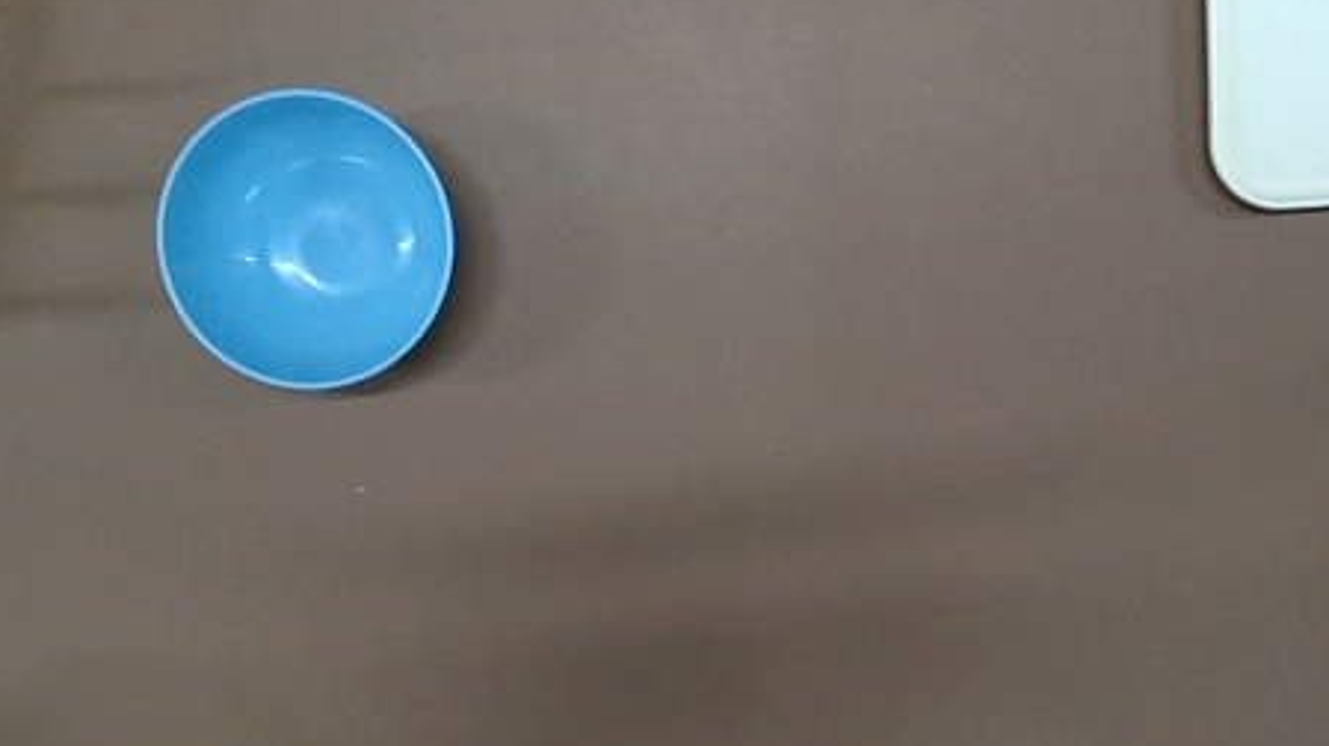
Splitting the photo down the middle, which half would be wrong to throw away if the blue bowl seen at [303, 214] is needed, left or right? left
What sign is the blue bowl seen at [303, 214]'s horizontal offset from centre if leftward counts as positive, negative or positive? positive
